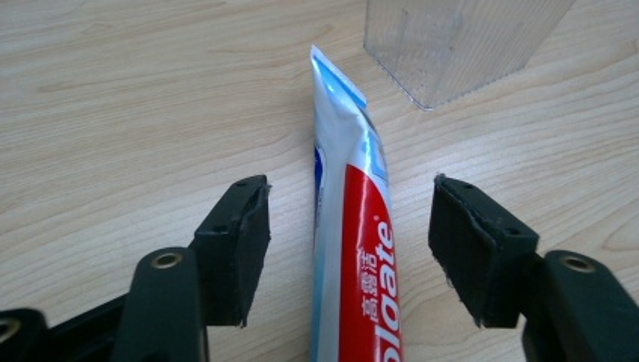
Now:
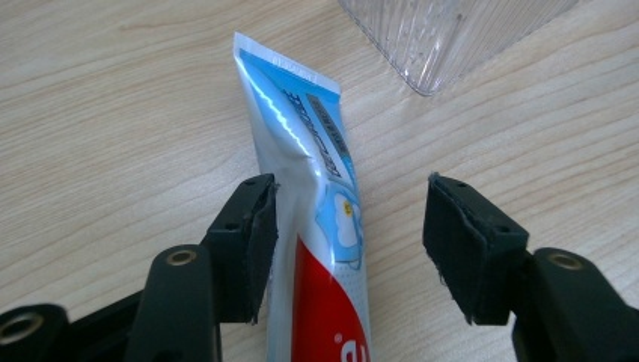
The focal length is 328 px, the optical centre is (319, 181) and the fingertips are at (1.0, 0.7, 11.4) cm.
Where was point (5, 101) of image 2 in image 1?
[117, 88]
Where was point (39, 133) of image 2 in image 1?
[141, 110]
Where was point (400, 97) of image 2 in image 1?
[407, 110]
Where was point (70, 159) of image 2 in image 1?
[163, 128]
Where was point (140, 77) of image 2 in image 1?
[221, 81]
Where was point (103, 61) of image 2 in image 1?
[194, 69]
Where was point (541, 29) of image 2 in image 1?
[502, 78]
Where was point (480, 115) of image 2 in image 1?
[462, 125]
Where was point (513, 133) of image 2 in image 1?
[485, 138]
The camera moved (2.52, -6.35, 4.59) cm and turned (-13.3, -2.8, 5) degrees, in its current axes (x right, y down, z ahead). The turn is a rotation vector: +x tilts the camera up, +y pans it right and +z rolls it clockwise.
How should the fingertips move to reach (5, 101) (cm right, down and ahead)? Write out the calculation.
Match in image 1: (117, 88)
Lens distortion: small
Corrected for the turn = (117, 88) rotated by (13.3, 2.8, -5) degrees = (110, 22)
Shift in x = 110 - 5 = 105 px
Pixels from centre = 110 - 319 = -209 px
Depth = (focal length · move right - pixels from centre · move ahead) / shift = (328 · 2.52 - (-209) · 4.59) / 105 = (826.56 - (-959.31)) / 105 = 1785.87 / 105 = 17.0 cm
Right of the camera = (x - centre x) · depth / focal length = (5 - 319) · 17.0 / 328 = -16.3 cm
Down from the camera = (y - centre y) · depth / focal length = (101 - 181) · 17.0 / 328 = -4.1 cm
Offset = (right, down, depth) - fingertips = (-16.3, -4.1, 17.0) - (1.0, 0.7, 11.4) = (-17.3, -4.8, 5.6) cm
If I closed now, would that point be between the fingertips? no
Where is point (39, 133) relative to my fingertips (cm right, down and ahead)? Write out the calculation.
Match in image 1: (141, 110)
Lens distortion: small
Corrected for the turn = (141, 110) rotated by (13.3, 2.8, -5) degrees = (140, 44)
Shift in x = 140 - 39 = 101 px
Pixels from centre = 140 - 319 = -179 px
Depth = (focal length · move right - pixels from centre · move ahead) / shift = (328 · 2.52 - (-179) · 4.59) / 101 = (826.56 - (-821.61)) / 101 = 1648.17 / 101 = 16.3 cm
Right of the camera ≈ -14.1 cm
Down from the camera ≈ -2.4 cm
Offset = (right, down, depth) - fingertips = (-14.1, -2.4, 16.3) - (1.0, 0.7, 11.4) = (-15.1, -3.1, 4.9) cm
If I closed now, would that point be between the fingertips? no
